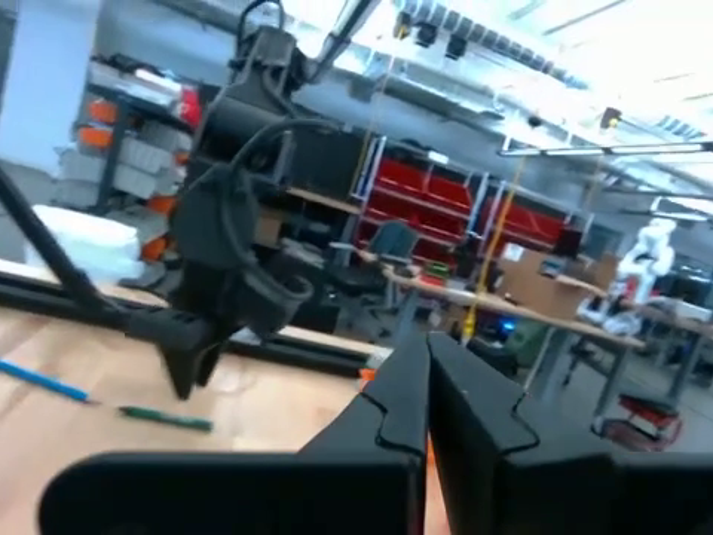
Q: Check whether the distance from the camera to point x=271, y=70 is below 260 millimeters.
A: no
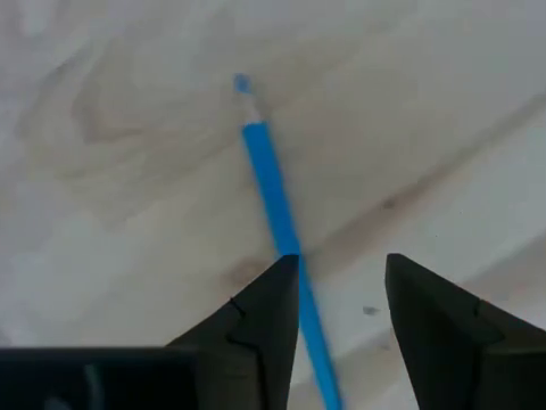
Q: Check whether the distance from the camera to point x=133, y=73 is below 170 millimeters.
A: yes
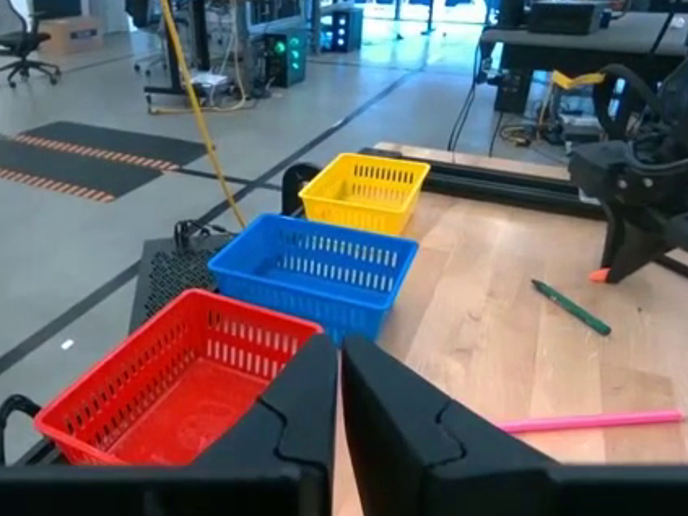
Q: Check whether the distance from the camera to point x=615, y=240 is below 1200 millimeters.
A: yes
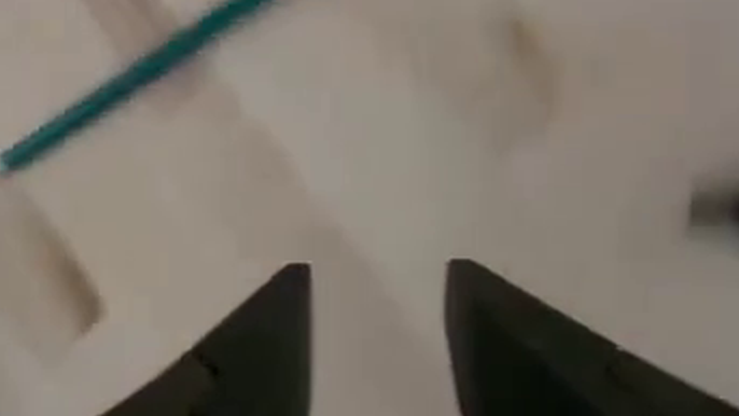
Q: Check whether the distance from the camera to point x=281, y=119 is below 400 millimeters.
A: yes
